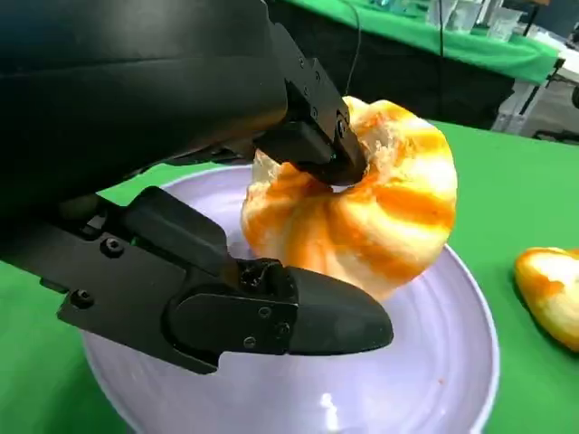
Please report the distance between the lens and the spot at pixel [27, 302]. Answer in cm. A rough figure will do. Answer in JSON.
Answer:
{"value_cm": 17}
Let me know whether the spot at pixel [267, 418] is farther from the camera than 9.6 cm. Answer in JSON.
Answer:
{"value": true}
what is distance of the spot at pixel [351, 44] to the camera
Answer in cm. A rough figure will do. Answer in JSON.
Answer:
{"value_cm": 72}
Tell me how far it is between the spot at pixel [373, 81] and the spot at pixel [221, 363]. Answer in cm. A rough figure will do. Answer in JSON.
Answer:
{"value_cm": 74}
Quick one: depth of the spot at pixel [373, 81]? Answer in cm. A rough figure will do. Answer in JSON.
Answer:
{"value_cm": 77}
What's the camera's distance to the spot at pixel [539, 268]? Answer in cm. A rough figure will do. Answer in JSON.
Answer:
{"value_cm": 22}
